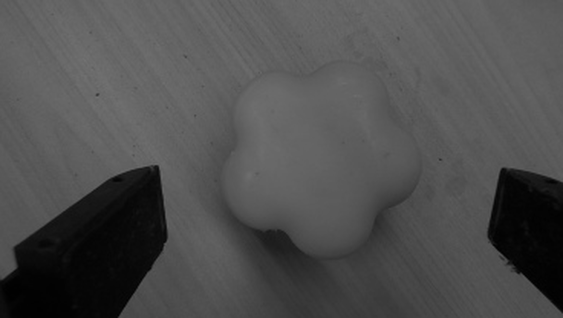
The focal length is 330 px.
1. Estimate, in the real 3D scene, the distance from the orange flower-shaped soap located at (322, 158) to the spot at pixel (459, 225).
7 cm
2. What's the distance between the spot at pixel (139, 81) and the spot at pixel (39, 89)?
4 cm
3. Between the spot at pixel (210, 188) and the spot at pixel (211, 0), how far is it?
8 cm
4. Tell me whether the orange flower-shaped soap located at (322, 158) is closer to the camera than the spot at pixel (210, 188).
yes
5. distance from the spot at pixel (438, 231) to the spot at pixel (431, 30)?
8 cm
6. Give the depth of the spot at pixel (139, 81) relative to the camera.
14 cm
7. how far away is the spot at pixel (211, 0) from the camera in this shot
14 cm
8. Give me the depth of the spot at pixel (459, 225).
13 cm
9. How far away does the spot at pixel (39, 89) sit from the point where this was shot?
14 cm
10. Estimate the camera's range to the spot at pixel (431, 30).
13 cm
